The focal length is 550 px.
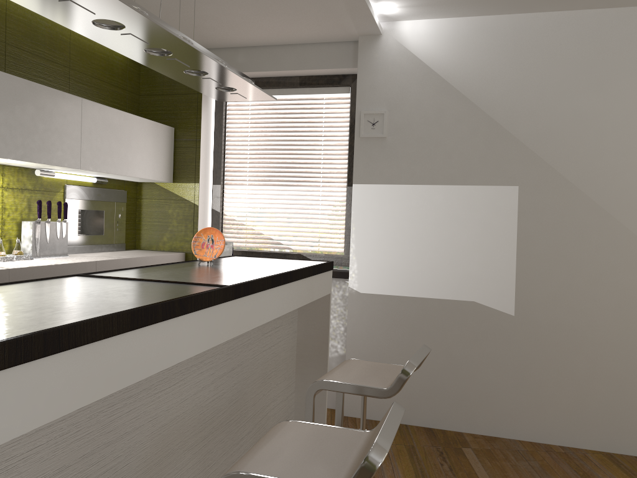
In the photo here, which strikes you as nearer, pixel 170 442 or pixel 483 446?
pixel 170 442

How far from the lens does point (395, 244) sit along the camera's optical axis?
12.4 feet

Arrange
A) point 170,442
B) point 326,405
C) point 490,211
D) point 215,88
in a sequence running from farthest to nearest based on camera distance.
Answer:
point 490,211 → point 326,405 → point 215,88 → point 170,442

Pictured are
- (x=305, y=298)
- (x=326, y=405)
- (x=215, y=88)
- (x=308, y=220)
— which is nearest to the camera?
(x=215, y=88)

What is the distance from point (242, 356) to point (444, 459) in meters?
1.47

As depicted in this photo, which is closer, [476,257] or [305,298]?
[305,298]

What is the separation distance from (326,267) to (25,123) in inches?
70.9

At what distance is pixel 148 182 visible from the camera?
4432mm

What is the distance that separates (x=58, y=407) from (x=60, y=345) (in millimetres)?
135

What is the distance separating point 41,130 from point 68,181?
736 millimetres

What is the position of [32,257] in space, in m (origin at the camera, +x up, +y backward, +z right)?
(-0.11, -3.24, -1.68)

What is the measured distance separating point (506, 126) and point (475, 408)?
187cm

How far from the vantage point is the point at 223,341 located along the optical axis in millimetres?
1934

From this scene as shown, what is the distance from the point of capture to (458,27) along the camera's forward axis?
12.0 feet

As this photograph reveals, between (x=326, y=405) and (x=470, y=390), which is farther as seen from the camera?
(x=470, y=390)

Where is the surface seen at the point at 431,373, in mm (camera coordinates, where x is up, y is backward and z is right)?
(-909, -3742, 766)

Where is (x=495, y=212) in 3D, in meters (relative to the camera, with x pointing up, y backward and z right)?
(0.17, -3.60, 1.16)

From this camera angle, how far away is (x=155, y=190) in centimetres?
442

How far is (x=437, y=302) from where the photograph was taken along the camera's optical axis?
3.72m

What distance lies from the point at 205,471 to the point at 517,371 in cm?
219

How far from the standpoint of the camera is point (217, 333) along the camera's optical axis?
6.20 feet

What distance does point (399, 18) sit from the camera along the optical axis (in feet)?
12.2

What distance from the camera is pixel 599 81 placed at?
135 inches
